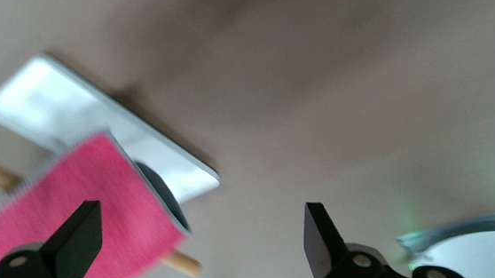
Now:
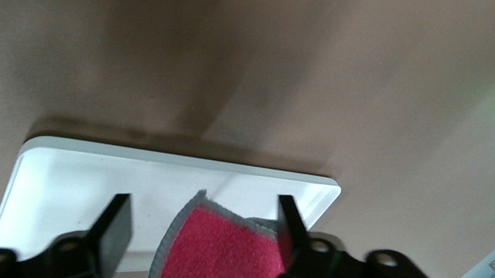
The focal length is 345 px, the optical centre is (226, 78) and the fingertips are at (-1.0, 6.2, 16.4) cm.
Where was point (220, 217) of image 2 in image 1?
[115, 149]
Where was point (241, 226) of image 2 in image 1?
[127, 163]
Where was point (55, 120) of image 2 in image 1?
[58, 50]
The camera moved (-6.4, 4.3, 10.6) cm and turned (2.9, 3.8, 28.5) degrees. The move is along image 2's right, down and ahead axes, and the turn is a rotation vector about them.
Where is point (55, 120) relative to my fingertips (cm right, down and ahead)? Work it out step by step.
In image 1: (58, 50)
Lens distortion: small
Corrected for the turn = (58, 50) rotated by (-2.9, -3.8, -28.5) degrees = (41, 159)
Parallax in y = 159 − 120 = 39 px
Pixels from centre = 159 − 78 = 81 px
Depth = (focal length × move down − pixels from centre × move ahead) ÷ parallax = (345 × 4.3 − 81 × 10.6) ÷ 39 = (1483.5 − 858.6) ÷ 39 = 624.9 ÷ 39 = 16.0 cm
Right of the camera = (x − centre x) × depth ÷ focal length = (55 − 226) × 16.0 ÷ 345 = -7.9 cm
Down from the camera = (y − centre y) × depth ÷ focal length = (120 − 78) × 16.0 ÷ 345 = 1.9 cm
From the fingertips = (right, down, depth) − fingertips = (-7.9, 1.9, 16.0) − (-1.0, 6.2, 16.4) = (-6.9, -4.3, -0.4) cm
Would the fingertips close on that exact spot? no
